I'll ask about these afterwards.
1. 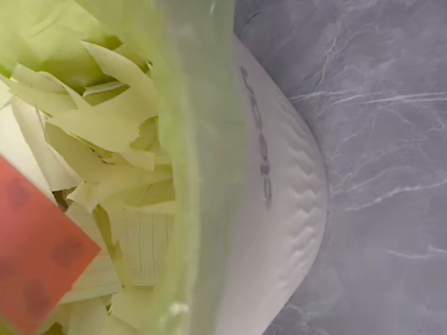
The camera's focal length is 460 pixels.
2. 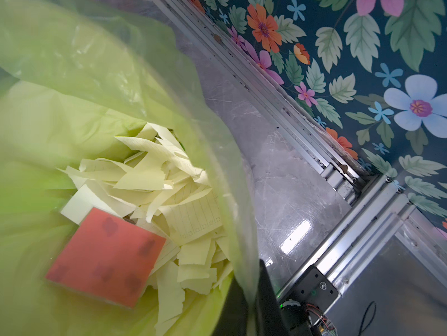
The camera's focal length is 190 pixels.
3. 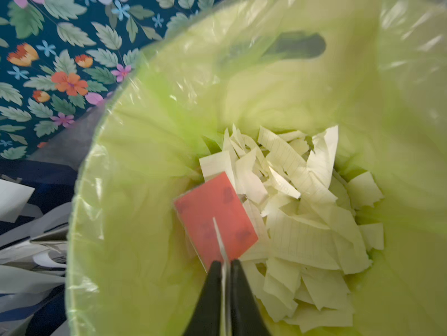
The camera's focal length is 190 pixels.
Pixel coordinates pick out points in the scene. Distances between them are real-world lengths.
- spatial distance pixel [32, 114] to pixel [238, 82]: 674 mm
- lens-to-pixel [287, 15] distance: 116 mm
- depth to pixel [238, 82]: 159 mm
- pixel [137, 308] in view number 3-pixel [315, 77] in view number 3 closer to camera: pixel [137, 308] in view number 3
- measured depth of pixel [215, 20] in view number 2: 449 mm
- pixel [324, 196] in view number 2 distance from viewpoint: 370 mm
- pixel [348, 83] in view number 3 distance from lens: 154 mm
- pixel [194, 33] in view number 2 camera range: 433 mm
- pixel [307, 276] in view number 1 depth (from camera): 389 mm
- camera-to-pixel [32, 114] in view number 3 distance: 526 mm
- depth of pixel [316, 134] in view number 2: 414 mm
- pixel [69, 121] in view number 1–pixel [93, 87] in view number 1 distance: 46 mm
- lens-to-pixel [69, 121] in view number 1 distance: 297 mm
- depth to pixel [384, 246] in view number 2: 342 mm
